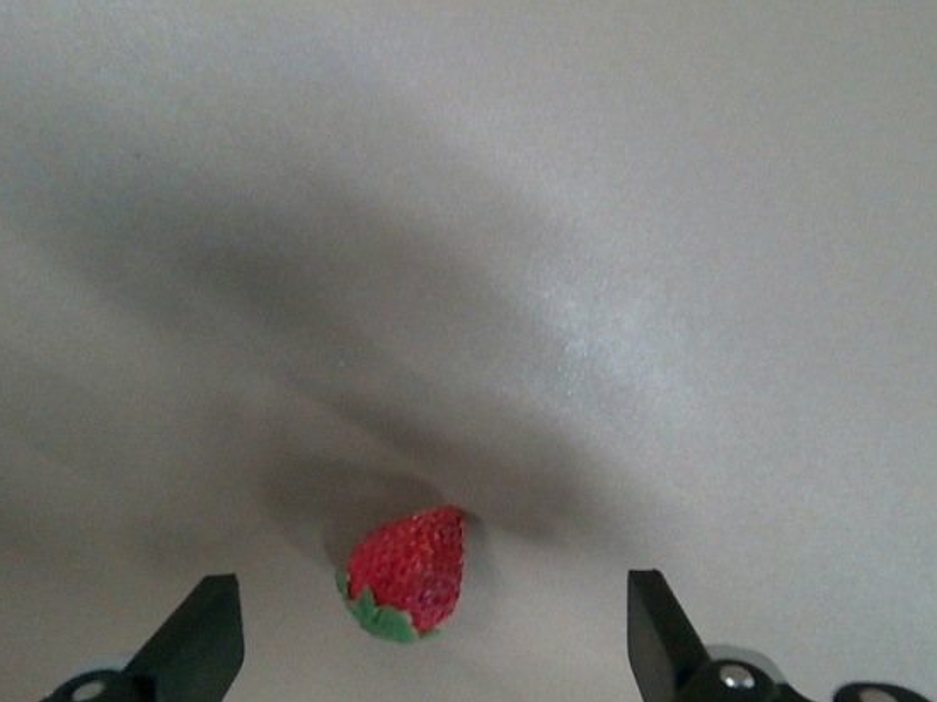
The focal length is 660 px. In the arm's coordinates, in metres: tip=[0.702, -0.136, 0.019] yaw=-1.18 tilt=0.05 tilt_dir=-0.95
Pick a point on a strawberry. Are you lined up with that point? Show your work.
Strawberry: pixel (397, 583)
Going straight down, the gripper lands at: (436, 595)
Offset right in the image ≈ -0.009 m
Offset up in the image ≈ 0.006 m
Image right, in the arm's axes = (cos(yaw), sin(yaw)) = (cos(-1.18), sin(-1.18)) = (0.381, -0.925)
Image up, in the arm's axes = (-sin(yaw), cos(yaw)) = (0.925, 0.381)
Move = offset right * image right + offset up * image up = -0.009 * (0.381, -0.925) + 0.006 * (0.925, 0.381) = (0.002, 0.011) m
New position = tip + move = (0.702, -0.136) + (0.002, 0.011) = (0.704, -0.125) m
Length of the move = sqrt(0.002^2 + 0.011^2) = 0.011 m
Lined up (within 0.02 m)? 0.011 < 0.02, so yes
